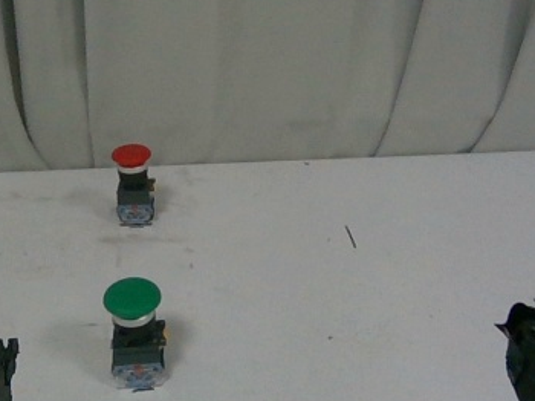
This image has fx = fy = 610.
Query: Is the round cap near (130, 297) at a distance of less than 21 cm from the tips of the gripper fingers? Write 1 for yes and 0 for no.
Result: 0
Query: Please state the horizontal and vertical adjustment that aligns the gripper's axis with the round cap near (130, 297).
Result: left: 4.6 cm / down: 18.4 cm
